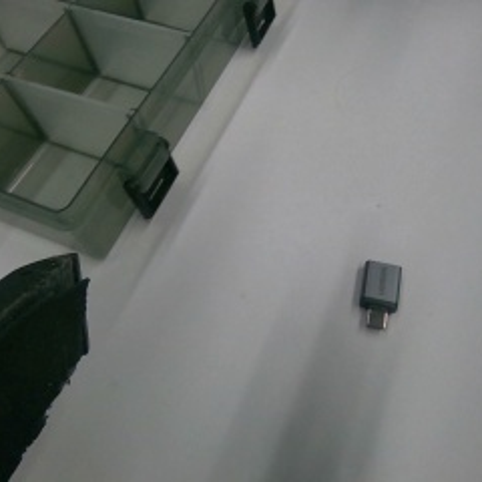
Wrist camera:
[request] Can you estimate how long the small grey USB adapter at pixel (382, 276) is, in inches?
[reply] 1.0
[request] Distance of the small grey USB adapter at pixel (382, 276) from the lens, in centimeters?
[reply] 17.3
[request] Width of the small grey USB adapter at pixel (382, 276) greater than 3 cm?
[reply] Nope.
